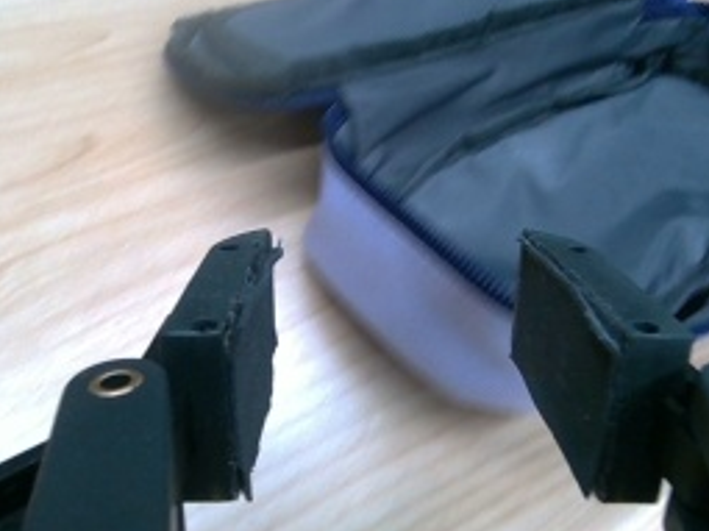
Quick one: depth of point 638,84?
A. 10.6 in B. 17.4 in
A. 10.6 in
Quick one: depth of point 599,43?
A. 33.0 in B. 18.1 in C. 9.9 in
C. 9.9 in
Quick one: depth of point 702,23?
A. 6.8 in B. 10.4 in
B. 10.4 in
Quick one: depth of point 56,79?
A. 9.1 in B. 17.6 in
A. 9.1 in
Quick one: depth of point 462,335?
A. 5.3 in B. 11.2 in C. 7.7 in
A. 5.3 in
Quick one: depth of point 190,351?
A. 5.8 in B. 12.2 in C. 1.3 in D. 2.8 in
D. 2.8 in
